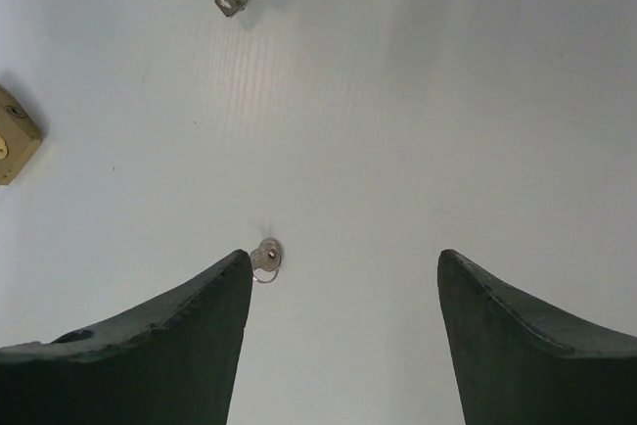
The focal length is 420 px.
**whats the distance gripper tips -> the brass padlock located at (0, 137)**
roughly 32.1 cm

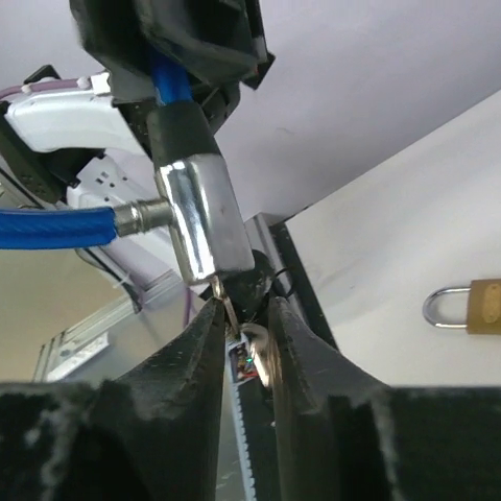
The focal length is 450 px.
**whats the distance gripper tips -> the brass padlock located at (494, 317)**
roughly 39.9 cm

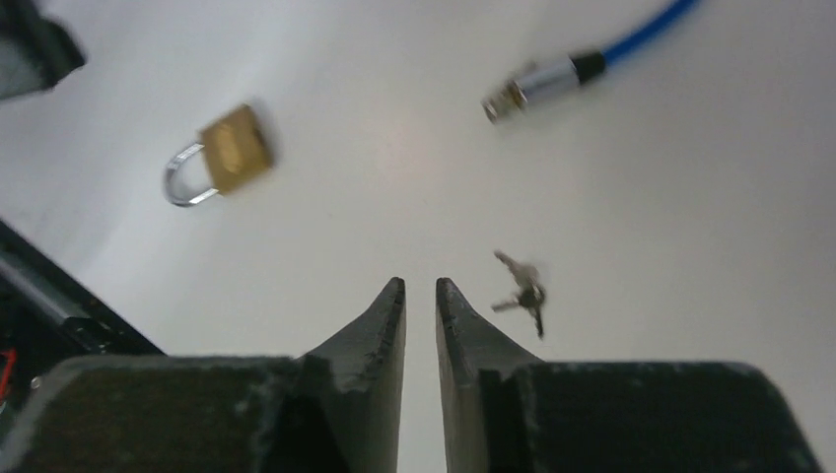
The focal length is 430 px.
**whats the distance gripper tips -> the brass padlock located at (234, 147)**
roughly 26.8 cm

